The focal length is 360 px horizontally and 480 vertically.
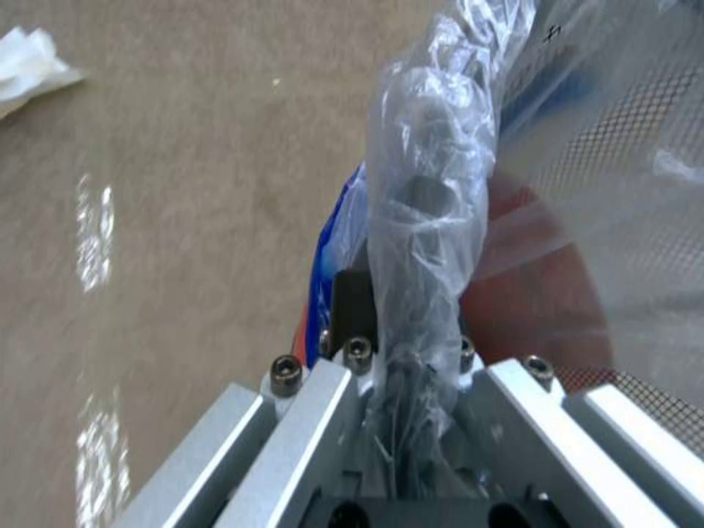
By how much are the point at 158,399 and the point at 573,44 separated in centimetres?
44.0

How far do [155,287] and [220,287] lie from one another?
7.7cm

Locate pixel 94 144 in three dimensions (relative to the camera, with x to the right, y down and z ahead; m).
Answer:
(-0.352, -0.122, 0.488)

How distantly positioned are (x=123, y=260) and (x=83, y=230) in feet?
0.19

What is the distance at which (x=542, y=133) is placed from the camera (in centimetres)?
18.2

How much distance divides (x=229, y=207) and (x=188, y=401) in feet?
0.68

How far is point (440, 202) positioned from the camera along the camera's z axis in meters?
0.10

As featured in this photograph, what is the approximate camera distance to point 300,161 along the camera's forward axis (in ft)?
1.90

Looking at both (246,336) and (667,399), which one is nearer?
(667,399)

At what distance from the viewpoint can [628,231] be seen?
0.18 meters

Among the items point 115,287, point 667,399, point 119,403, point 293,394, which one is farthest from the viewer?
point 115,287

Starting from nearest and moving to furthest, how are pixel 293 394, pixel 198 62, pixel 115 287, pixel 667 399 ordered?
1. pixel 293 394
2. pixel 667 399
3. pixel 115 287
4. pixel 198 62

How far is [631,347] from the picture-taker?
0.19 meters

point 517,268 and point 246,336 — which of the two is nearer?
point 517,268

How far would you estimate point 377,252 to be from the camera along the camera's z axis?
10.5cm

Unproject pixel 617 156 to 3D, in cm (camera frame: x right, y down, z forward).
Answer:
(12.7, -3.8, 16.9)

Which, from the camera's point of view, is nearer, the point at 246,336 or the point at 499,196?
the point at 499,196

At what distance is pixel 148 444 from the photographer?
0.38 metres

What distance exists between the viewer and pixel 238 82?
0.60 m

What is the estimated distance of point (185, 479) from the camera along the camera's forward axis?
0.06 metres

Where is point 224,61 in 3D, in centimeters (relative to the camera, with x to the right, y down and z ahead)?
(-21.6, -25.7, 60.7)

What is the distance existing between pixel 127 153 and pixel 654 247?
0.57 m

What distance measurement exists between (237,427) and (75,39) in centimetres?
66.8
